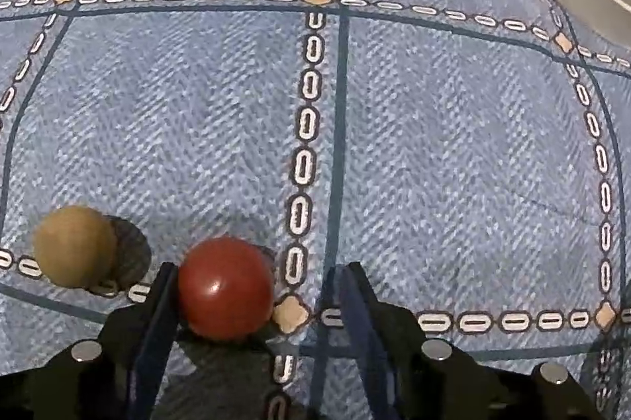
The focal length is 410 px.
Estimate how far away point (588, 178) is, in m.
0.125
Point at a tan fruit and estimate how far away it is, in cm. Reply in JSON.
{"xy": [75, 245], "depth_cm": 11.3}
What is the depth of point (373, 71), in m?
0.149
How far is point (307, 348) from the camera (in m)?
0.117
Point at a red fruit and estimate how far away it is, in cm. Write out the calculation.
Location: (224, 295)
Edge pixels: (178, 288), (273, 288)
Span in the image = 273 − 178 = 95 px
Physical span ≈ 2.6 cm
Distance from the camera = focal length × physical span ÷ span in the image = 410 × 2.6 ÷ 95 = 11.2 cm
